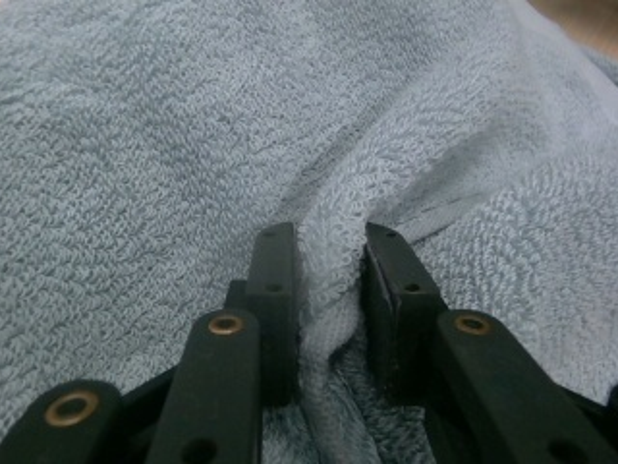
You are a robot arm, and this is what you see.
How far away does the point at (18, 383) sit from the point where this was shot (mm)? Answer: 82
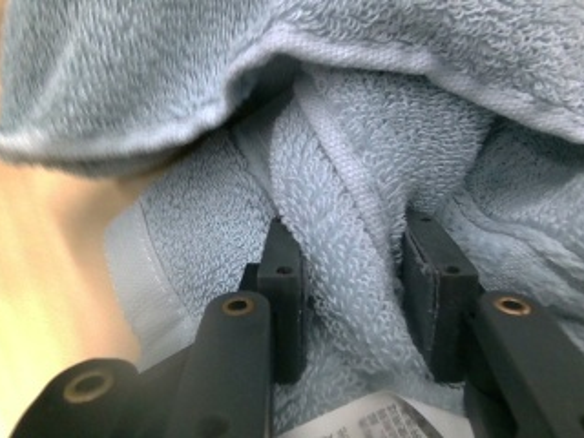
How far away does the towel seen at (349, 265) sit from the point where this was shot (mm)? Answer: 84
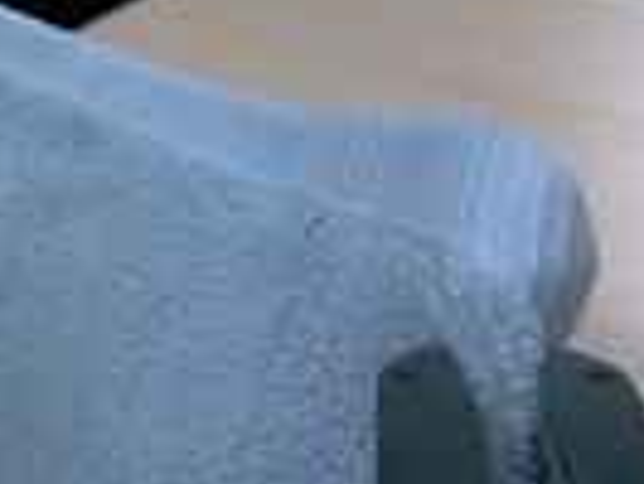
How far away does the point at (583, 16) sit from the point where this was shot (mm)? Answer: 508
